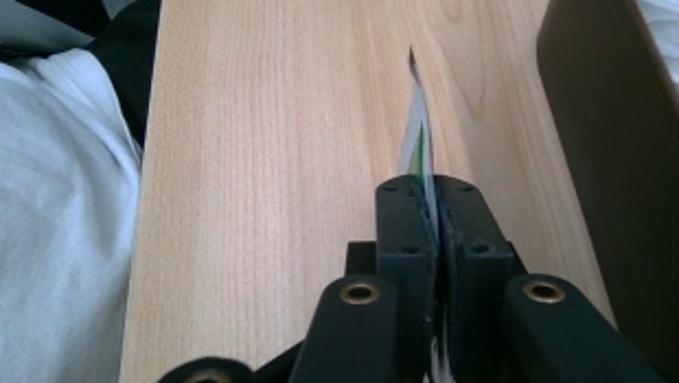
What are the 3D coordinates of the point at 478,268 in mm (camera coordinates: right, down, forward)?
(22, 12, 74)

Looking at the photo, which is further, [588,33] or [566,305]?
[588,33]

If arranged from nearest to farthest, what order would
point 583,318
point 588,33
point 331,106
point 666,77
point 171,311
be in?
point 583,318
point 666,77
point 588,33
point 171,311
point 331,106

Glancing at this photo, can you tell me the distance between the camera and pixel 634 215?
0.118 m

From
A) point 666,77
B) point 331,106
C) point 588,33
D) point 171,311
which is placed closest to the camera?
point 666,77

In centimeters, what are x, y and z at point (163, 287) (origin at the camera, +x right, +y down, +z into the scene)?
(-5.6, 3.1, 16.0)

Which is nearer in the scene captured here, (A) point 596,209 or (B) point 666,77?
(B) point 666,77

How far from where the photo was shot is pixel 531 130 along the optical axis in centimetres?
16.8

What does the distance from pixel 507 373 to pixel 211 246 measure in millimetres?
116

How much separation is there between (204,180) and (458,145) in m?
0.092

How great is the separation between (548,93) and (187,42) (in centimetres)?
14.8

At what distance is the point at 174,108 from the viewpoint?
7.55 inches

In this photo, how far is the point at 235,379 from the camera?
0.192 ft

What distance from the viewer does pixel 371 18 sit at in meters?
0.200

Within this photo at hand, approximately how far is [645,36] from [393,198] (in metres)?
0.071

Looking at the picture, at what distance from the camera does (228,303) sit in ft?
0.509

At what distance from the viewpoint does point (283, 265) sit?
15.8cm

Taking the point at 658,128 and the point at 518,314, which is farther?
the point at 658,128

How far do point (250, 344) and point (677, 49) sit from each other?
14.5cm

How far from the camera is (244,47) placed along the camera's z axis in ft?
0.659

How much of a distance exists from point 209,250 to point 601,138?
0.420 ft

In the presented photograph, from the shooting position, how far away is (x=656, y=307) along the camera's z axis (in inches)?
4.45

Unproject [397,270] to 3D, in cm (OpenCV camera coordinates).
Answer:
(0.9, 1.3, 7.6)
